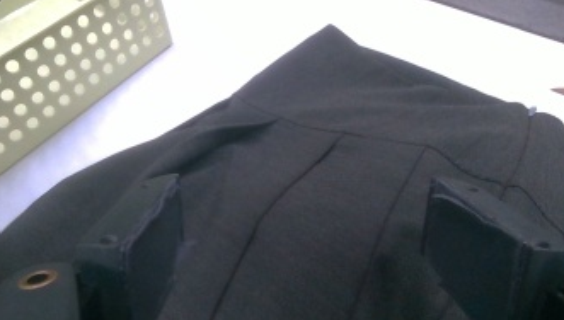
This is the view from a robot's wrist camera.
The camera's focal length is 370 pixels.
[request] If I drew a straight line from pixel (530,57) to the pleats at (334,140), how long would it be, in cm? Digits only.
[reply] 26.0
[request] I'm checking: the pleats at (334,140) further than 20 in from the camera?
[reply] no
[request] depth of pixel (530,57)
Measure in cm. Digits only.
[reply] 37.0
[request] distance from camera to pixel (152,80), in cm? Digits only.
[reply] 33.7
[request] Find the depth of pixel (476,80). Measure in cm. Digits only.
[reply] 32.5
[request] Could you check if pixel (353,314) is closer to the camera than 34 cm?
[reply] yes
